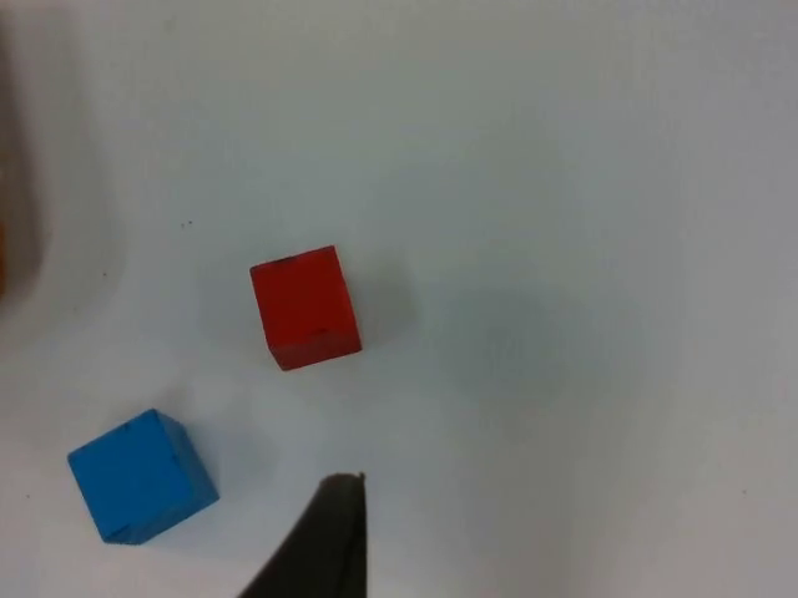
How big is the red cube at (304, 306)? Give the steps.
Physical span: about 6.2 cm
Edge pixels: (291, 257), (319, 361)
Apparent span = sqrt((319 - 291)^2 + (361 - 257)^2) = 108 px
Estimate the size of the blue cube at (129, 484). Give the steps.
Physical span: about 5.9 cm
Edge pixels: (89, 507), (193, 450)
Apparent span = sqrt((193 - 89)^2 + (507 - 450)^2) = 119 px
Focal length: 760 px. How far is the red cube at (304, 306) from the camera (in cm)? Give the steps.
Depth = focal length * physical span / apparent span = 760 * 6.2 / 108 = 43.6 cm
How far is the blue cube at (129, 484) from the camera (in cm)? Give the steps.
Depth = focal length * physical span / apparent span = 760 * 5.9 / 119 = 37.7 cm
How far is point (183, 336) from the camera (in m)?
0.46
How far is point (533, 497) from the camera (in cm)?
41.9
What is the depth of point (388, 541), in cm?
41.4
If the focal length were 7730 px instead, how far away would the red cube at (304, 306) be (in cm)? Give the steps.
Depth = focal length * physical span / apparent span = 7730 * 6.2 / 108 = 443.8 cm
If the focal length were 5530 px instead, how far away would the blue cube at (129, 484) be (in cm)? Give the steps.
Depth = focal length * physical span / apparent span = 5530 * 5.9 / 119 = 274.2 cm
